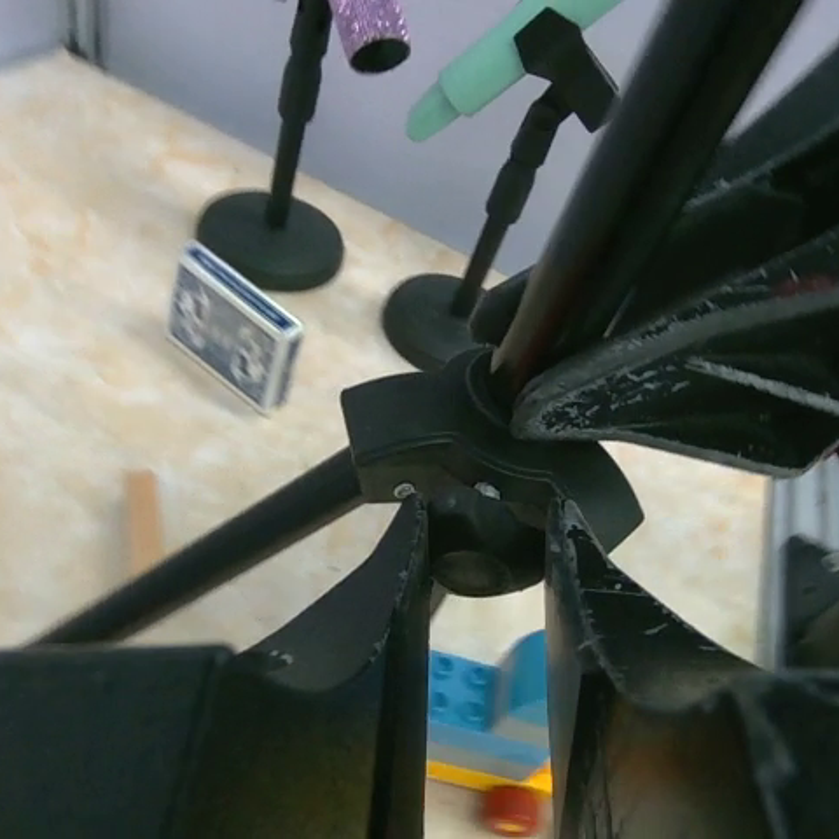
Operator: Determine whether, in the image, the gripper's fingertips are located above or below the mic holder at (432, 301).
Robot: below
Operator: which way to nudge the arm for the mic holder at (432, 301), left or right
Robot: left
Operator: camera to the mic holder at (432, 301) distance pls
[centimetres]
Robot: 57 centimetres
